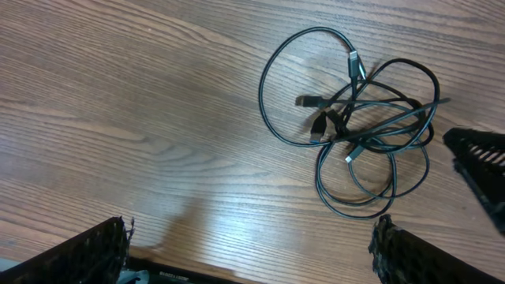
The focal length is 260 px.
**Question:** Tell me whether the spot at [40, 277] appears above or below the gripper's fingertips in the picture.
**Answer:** The spot at [40, 277] appears below the gripper's fingertips in the picture.

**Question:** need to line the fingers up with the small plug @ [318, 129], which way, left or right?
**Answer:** The answer is right.

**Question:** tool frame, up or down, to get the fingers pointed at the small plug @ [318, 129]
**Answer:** The gripper should go down.

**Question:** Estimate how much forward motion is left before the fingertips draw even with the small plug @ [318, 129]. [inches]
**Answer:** About 9.1 in, forward only.

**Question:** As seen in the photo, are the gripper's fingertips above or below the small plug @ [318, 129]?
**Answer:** The gripper's fingertips appear below the small plug @ [318, 129] in the photo.

